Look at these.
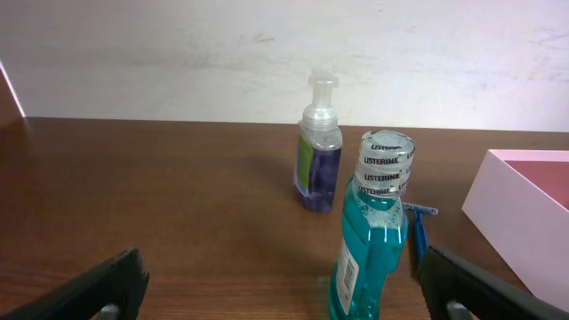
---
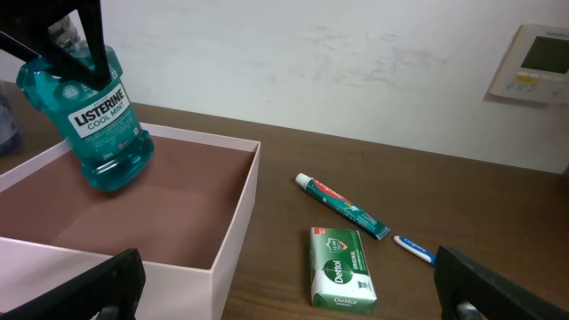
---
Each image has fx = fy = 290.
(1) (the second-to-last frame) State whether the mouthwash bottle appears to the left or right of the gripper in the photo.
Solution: right
